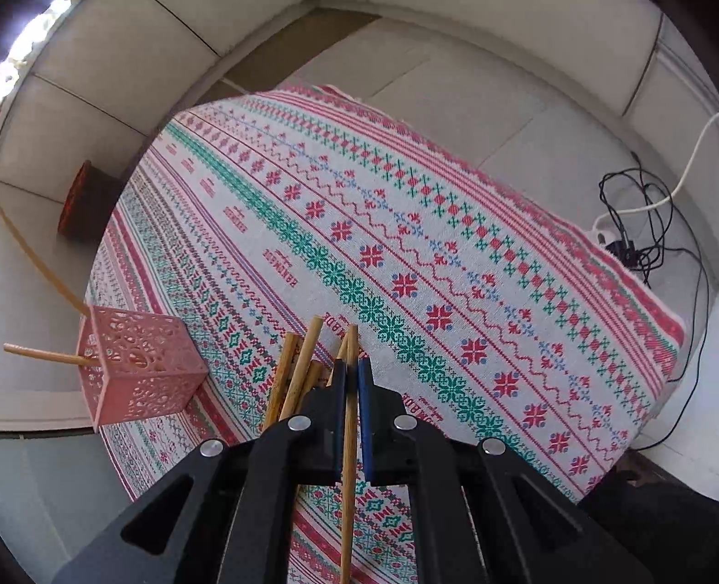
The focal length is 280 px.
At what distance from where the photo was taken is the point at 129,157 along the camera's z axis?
28.58 inches

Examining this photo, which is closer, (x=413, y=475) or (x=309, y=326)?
(x=413, y=475)

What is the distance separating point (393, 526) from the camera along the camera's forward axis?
0.476 ft

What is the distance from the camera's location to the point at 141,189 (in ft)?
0.984

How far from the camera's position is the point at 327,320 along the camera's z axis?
0.609 ft

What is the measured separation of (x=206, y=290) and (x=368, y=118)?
0.673 feet

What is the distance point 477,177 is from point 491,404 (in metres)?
0.146

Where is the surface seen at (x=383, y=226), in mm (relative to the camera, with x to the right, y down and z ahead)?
(16, -43, 182)

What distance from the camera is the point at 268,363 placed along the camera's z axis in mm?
195

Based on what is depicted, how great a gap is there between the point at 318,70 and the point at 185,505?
2.848 ft

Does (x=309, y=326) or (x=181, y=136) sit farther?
(x=181, y=136)

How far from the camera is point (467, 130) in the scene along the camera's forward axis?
0.444 meters

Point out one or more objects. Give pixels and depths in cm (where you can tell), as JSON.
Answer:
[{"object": "table", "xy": [449, 252], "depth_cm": 16.6}, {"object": "power strip", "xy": [603, 238]}, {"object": "pink perforated basket", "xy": [137, 368], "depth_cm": 14.8}]

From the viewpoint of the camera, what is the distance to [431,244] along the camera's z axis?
0.560 feet

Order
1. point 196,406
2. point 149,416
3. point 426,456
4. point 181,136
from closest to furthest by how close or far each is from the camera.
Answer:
point 426,456 → point 149,416 → point 196,406 → point 181,136

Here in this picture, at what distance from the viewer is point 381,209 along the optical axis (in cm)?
18.4

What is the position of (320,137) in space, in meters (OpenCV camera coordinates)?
(-0.032, -0.131, 0.212)

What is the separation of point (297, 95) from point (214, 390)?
29.8 cm
